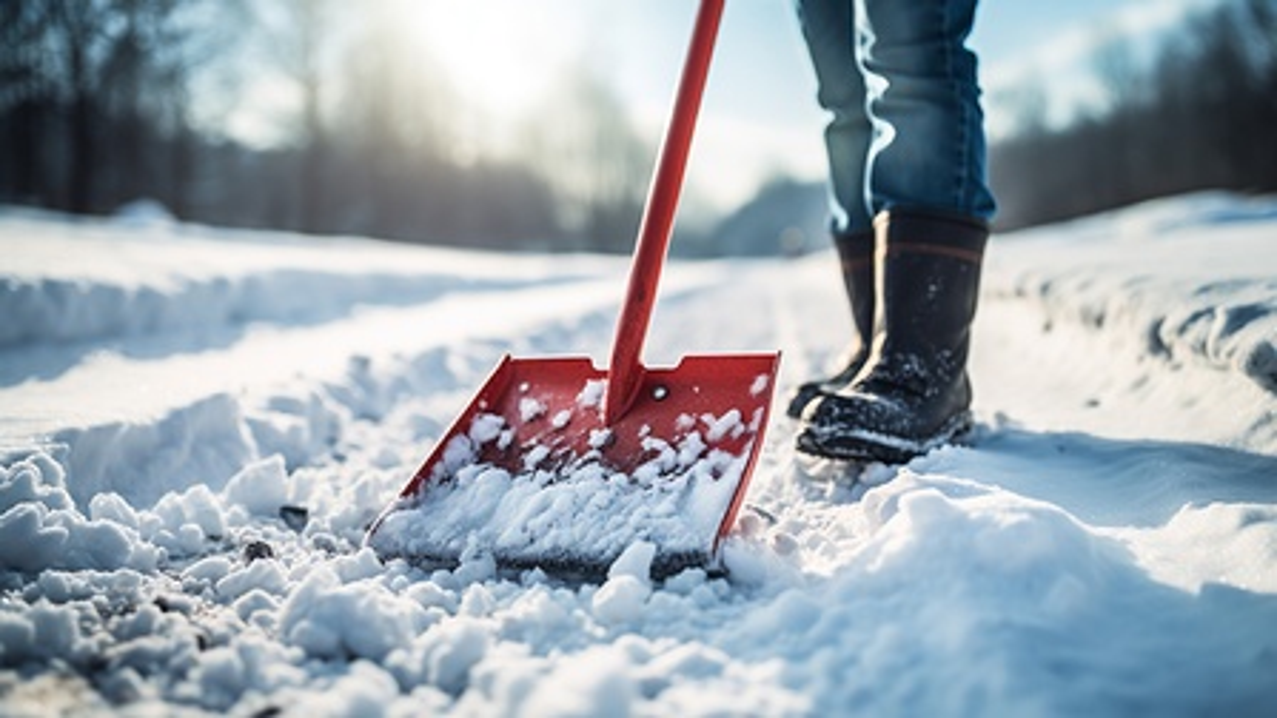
> How wide is the black rubber boot at pixel (910, 346) from the gripper's point of view? Answer in a sentence.
A gripper closing on the black rubber boot at pixel (910, 346) needs an opening of about 11.6 cm.
> Report the longest visible dimension of the black rubber boot at pixel (910, 346). Answer in a sentence.
End to end, the black rubber boot at pixel (910, 346) spans about 31.9 cm.
> For a two-finger grasp, how wide is the boot shaft at pixel (924, 294)? Answer in a sentence.
The estimated width of the boot shaft at pixel (924, 294) is 12.5 cm.
